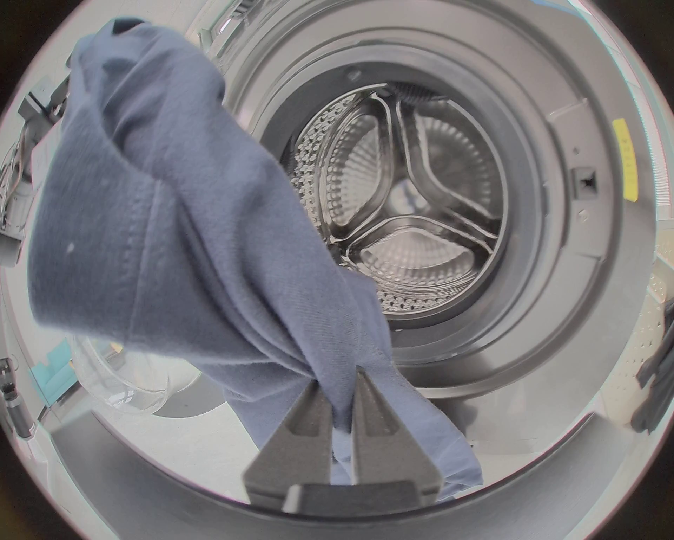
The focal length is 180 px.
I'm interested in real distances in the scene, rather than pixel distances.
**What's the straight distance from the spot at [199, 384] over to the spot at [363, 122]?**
64.4 cm

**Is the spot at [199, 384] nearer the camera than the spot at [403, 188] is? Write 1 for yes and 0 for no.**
1

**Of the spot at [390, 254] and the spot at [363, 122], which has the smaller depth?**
the spot at [363, 122]

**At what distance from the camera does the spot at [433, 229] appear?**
37.6 cm

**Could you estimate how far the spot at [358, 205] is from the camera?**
45.1 cm

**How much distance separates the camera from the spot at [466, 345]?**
14.0 cm

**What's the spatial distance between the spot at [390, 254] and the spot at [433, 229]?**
13.6 cm

